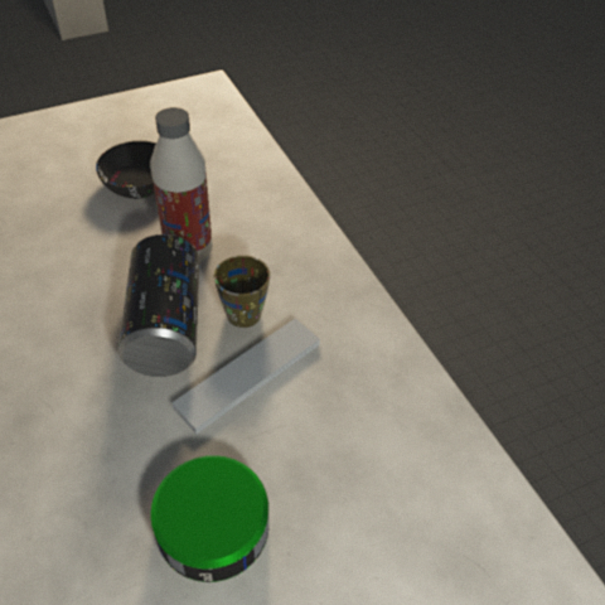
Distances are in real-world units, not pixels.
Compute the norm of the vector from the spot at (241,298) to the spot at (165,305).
6.7 centimetres
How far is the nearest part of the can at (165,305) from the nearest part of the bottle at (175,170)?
2.2 centimetres
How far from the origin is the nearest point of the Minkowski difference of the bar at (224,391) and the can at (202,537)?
3.9 centimetres
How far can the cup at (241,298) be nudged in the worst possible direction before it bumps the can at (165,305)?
1.8 centimetres
